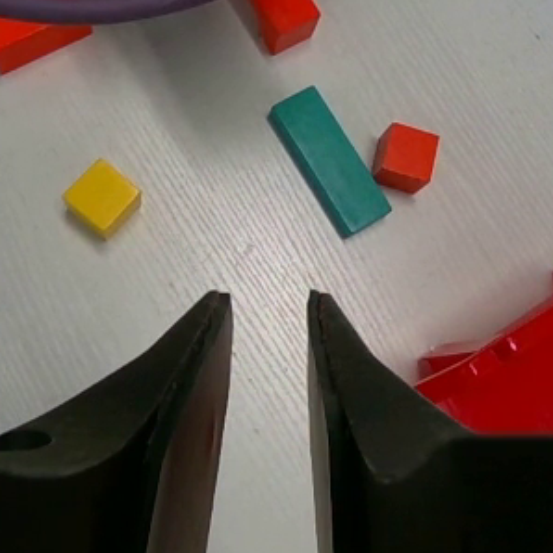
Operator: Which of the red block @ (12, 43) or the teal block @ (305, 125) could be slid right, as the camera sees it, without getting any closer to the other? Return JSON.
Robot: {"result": "the teal block"}
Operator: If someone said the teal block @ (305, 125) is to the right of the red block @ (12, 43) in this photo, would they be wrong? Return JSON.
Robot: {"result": "no"}
